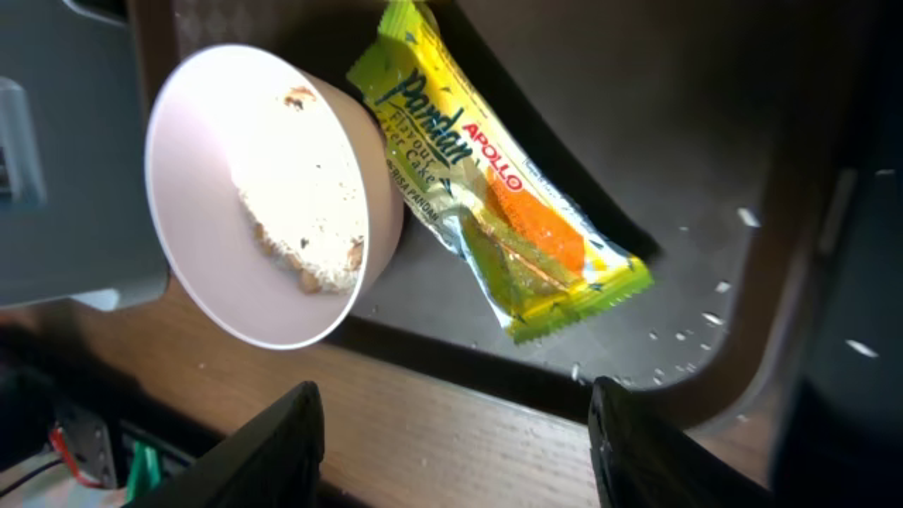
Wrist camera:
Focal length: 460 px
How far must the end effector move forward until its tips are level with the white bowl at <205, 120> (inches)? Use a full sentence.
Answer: The forward offset of the white bowl at <205, 120> from the gripper's fingertips along the gripper's pointing direction is 5.2 in.
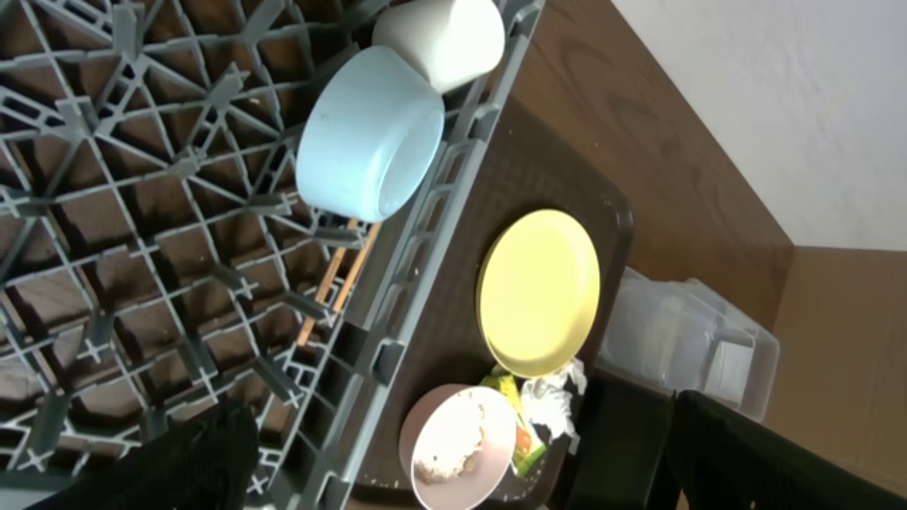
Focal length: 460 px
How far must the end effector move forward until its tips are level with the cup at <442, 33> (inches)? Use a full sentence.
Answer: The forward offset of the cup at <442, 33> from the gripper's fingertips along the gripper's pointing direction is 10.9 in.
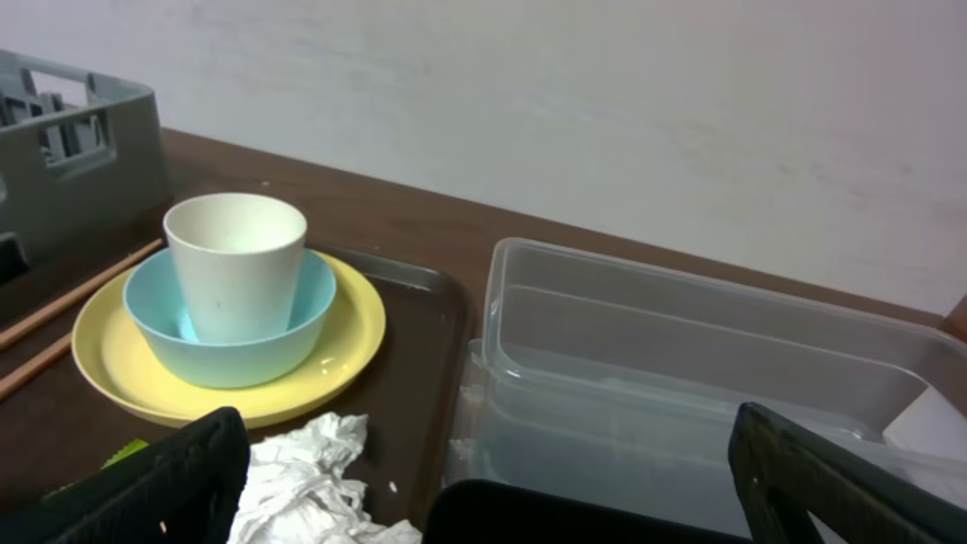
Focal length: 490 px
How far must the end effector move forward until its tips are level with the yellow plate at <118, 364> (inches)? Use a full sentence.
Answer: The forward offset of the yellow plate at <118, 364> from the gripper's fingertips along the gripper's pointing direction is 6.4 in.
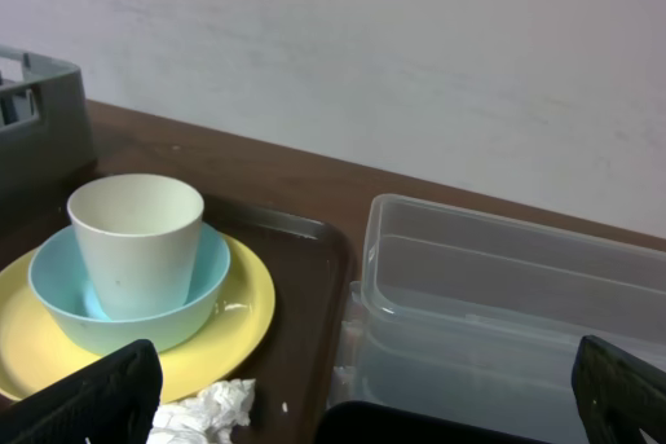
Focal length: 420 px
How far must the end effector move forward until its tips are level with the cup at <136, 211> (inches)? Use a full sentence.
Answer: The forward offset of the cup at <136, 211> from the gripper's fingertips along the gripper's pointing direction is 7.7 in.
